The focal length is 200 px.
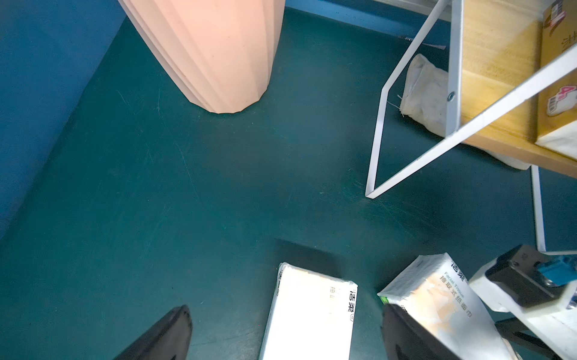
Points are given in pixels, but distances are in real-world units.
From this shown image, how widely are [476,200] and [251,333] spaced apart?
37.9 cm

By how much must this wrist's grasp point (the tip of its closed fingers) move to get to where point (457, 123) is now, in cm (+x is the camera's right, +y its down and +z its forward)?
(13.0, -9.7, 5.8)

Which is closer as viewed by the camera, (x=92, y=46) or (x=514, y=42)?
(x=514, y=42)

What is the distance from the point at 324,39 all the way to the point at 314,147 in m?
0.208

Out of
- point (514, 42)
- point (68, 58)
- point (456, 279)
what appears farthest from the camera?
point (68, 58)

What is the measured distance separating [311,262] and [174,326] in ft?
0.696

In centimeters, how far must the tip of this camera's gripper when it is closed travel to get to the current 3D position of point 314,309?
14.1

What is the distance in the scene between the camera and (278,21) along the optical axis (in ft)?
0.733

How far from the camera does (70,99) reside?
29.0 centimetres

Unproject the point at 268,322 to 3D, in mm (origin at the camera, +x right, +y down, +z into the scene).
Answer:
(-20, 142, 229)

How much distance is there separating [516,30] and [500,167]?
0.237 m

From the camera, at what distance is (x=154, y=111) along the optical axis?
305mm

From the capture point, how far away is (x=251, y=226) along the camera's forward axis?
0.904 ft

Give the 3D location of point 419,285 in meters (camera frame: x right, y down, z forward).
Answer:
(0.152, 0.103, 0.229)

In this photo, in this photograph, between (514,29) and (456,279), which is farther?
(456,279)

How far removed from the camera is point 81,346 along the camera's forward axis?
0.226m

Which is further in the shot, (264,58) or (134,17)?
(264,58)

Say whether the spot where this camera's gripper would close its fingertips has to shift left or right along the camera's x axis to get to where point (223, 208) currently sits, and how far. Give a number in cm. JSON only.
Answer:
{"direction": "left", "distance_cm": 8.6}

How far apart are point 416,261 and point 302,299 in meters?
0.174

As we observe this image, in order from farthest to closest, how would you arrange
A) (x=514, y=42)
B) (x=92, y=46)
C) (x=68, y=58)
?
(x=92, y=46) → (x=68, y=58) → (x=514, y=42)

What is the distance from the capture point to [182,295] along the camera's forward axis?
24.8cm

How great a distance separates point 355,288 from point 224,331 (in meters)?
0.163

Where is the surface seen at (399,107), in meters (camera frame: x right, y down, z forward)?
(0.195, -0.131, 0.347)

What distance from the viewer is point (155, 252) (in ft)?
0.843

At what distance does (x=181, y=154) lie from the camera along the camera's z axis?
29.2 centimetres

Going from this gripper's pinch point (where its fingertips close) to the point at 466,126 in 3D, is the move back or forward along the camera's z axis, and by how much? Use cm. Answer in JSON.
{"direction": "forward", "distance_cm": 5.0}

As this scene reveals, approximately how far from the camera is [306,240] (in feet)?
0.912
